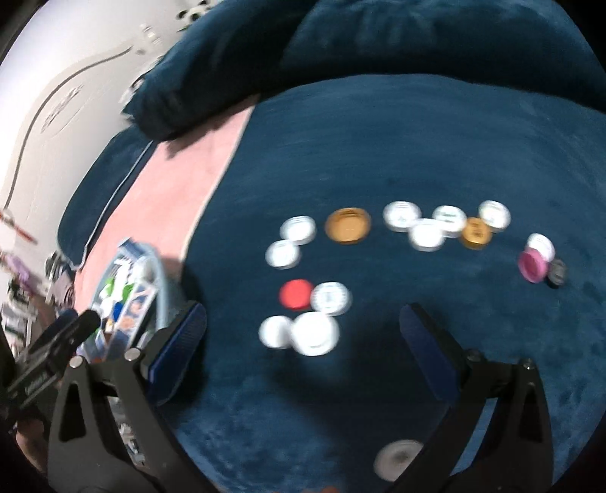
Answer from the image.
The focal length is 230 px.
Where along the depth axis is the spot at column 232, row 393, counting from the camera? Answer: Approximately 19.9 centimeters.
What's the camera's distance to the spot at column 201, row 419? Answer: Close to 19.4 centimeters.
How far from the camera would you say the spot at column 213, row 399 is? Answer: Approximately 20.2 centimeters.
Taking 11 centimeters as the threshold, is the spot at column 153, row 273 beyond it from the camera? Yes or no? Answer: yes
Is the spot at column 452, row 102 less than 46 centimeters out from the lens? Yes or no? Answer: yes
